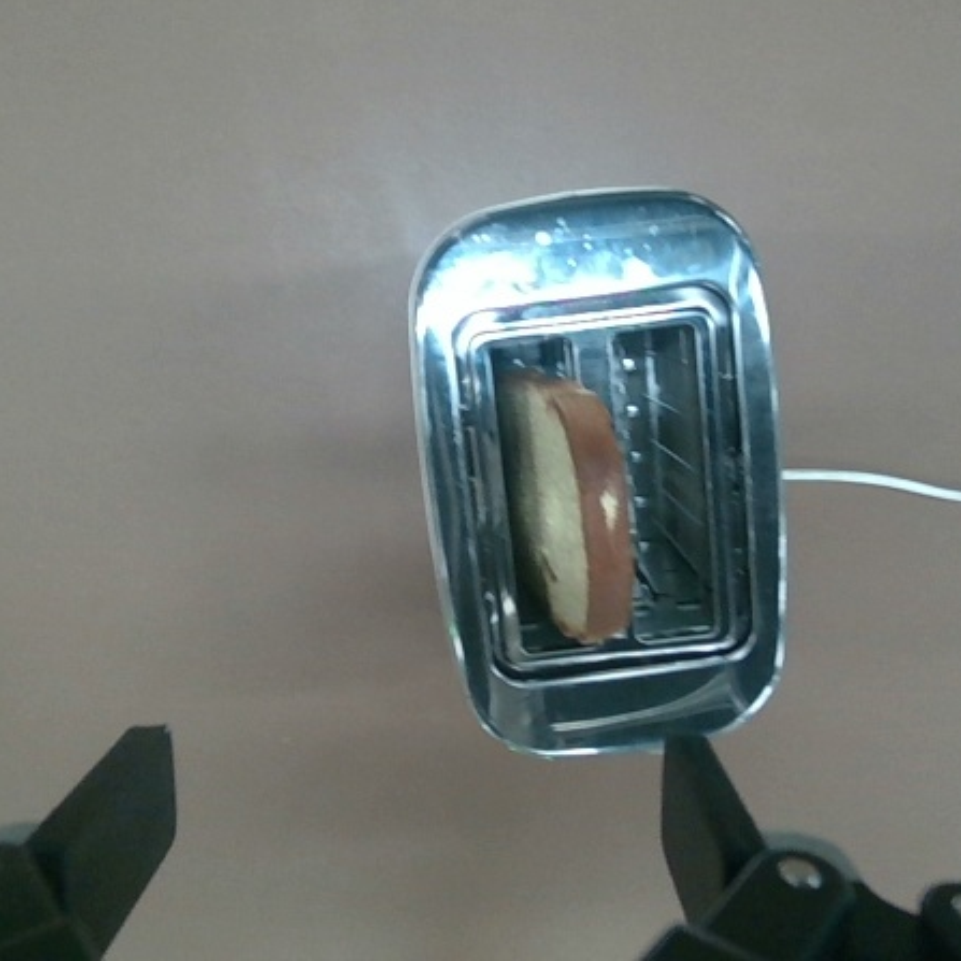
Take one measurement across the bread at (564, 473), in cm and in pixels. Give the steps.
True size ≈ 10.5 cm
Opposite edges: (553, 379), (586, 641)
Size in pixels = √((586 − 553)² + (641 − 379)²) = 264 px
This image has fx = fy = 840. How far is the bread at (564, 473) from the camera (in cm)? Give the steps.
Depth = focal length × true size ÷ size in pixels = 840 × 10.5 ÷ 264 = 33.4 cm
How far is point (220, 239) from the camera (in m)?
0.521
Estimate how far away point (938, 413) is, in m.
0.537
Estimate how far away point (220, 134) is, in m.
0.511
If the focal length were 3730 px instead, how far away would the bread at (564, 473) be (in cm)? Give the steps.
Depth = focal length × true size ÷ size in pixels = 3730 × 10.5 ÷ 264 = 148.4 cm
